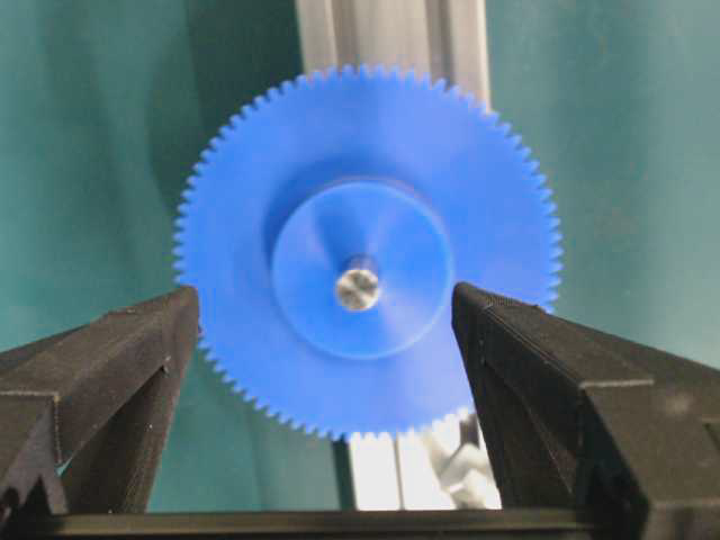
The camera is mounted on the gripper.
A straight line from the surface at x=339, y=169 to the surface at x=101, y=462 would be 11.8cm long.
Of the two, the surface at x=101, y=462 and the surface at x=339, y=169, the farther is the surface at x=339, y=169.
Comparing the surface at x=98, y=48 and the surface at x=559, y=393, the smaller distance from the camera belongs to the surface at x=559, y=393.
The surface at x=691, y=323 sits 27.6cm from the camera.
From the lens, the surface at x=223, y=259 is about 23.0cm away.
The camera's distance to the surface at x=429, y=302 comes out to 22.0cm.
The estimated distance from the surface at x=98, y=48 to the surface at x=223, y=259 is 10.6cm.
